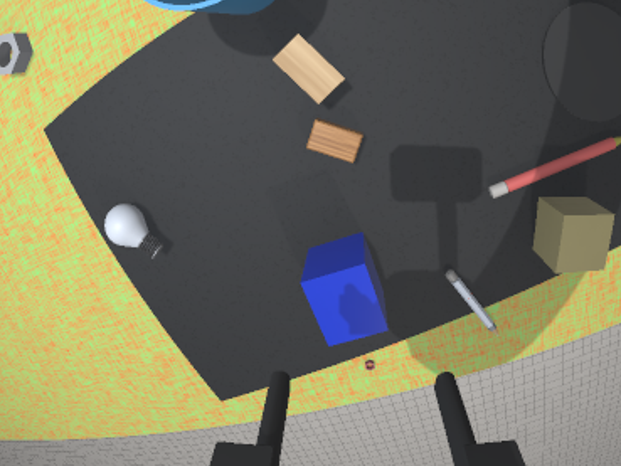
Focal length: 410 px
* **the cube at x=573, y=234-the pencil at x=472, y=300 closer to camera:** The cube
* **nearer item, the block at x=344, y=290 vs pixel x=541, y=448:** The block at x=344, y=290
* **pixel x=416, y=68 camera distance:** 28.3 cm
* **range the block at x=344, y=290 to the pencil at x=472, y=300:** 13.1 cm
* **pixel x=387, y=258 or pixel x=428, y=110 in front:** Pixel x=428, y=110
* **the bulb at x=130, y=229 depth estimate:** 32.0 cm
